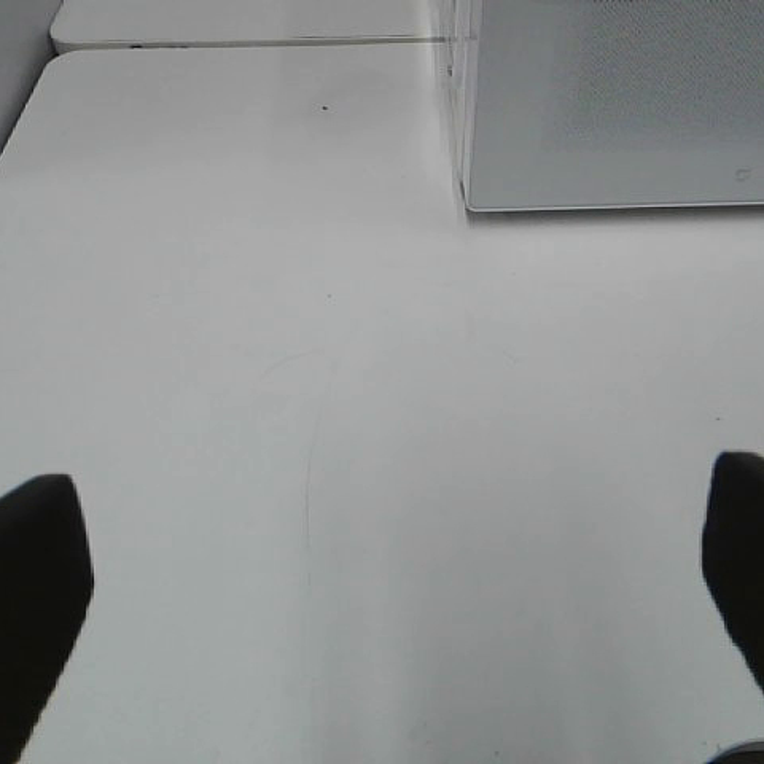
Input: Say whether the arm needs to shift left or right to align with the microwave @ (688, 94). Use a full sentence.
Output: With respect to the fingers, the microwave @ (688, 94) is located on the right.
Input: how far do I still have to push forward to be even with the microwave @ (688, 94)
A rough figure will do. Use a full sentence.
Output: Moving straight along its axis, the tool tip reaches the level of the microwave @ (688, 94) after 0.38 m.
